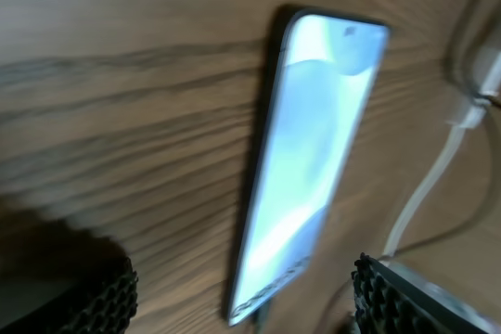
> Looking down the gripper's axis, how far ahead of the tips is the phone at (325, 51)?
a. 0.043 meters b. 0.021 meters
a
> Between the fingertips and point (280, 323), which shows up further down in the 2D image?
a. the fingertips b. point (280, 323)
b
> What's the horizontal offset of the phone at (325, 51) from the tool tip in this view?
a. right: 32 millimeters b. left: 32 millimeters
a
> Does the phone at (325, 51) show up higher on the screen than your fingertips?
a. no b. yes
b
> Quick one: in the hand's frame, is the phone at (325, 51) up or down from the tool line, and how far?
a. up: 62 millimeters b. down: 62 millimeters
a
